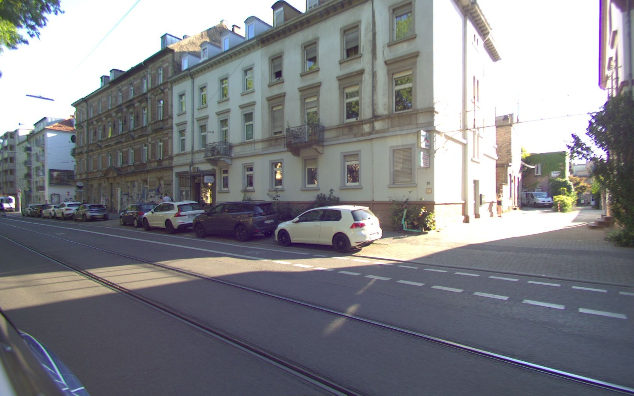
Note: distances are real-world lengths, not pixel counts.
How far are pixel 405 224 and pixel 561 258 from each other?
641 cm

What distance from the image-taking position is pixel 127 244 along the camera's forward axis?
11703 millimetres

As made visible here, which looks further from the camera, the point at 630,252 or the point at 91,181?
the point at 91,181

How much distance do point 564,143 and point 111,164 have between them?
43.4 meters

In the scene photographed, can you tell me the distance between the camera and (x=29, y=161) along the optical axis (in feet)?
223

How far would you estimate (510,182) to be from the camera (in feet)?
110

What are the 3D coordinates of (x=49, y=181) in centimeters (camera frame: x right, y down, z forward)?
(-4656, -276, 5847)

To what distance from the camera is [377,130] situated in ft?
54.9

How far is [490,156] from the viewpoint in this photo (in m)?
23.9

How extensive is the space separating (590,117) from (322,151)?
11.8 meters

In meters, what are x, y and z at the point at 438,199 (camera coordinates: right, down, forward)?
(5.79, 0.10, 15.16)

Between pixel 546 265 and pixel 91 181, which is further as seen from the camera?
pixel 91 181

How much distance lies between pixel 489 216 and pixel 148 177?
31.0 metres

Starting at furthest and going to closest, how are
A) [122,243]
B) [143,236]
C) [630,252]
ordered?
[143,236] → [122,243] → [630,252]

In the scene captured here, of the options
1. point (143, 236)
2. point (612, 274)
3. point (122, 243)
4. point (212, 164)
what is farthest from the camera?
point (212, 164)

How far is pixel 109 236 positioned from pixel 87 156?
1449 inches

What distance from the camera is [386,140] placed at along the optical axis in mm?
16445

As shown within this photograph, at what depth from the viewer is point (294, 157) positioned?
20.6 metres

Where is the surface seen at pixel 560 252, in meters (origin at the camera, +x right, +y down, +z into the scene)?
(6.77, 1.48, 8.99)

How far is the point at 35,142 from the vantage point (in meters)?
64.9

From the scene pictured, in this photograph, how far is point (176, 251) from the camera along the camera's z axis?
33.2ft

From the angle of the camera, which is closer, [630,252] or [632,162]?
[630,252]

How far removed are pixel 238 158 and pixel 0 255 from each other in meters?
15.8
